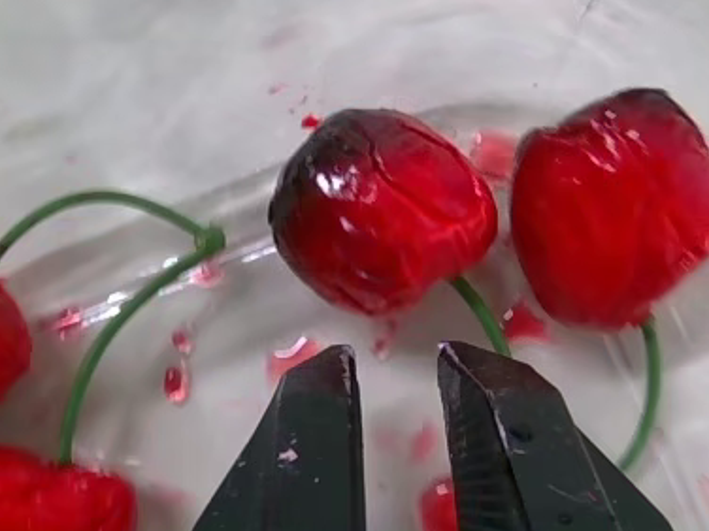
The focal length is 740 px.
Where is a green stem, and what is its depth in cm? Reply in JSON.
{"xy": [129, 313], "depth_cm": 12.1}
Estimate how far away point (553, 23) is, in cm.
12.5
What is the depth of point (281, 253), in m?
0.11
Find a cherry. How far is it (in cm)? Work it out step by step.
Pixel: (379, 211)
Edges: (278, 186), (493, 243)
Size in pixels = sqrt((493 - 278)**2 + (243 - 186)**2) = 222 px
Physical size ~ 3.2 cm
Depth = focal length * physical size / size in pixels = 740 * 3.2 / 222 = 10.7 cm
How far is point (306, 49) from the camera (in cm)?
12.9
